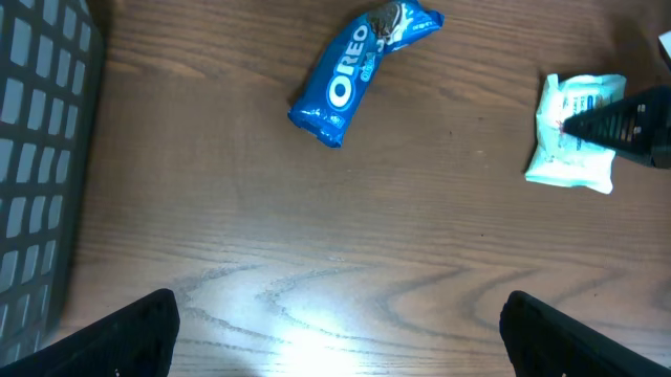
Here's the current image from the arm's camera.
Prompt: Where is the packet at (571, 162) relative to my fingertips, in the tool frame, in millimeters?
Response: right 260; down 66; forward 280

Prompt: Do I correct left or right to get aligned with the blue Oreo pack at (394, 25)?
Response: right

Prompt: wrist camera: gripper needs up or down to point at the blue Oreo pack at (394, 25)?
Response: up

